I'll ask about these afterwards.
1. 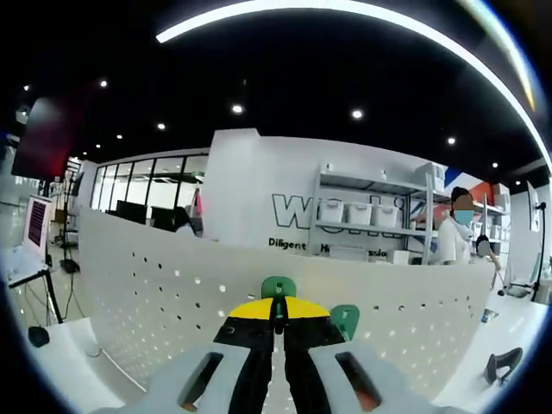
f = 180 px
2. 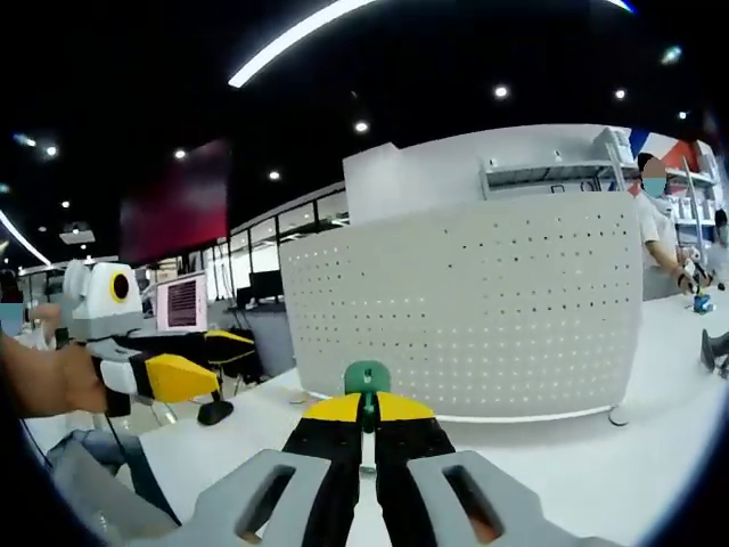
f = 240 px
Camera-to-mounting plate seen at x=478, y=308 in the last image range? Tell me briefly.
It's roughly 33.8cm from the lens.
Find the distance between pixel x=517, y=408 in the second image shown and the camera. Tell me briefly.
About 31.2cm from the camera.
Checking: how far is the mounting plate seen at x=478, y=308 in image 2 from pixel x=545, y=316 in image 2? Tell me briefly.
The distance is about 10.9cm.
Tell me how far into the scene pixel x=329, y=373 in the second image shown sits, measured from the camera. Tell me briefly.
It's roughly 49.7cm from the lens.
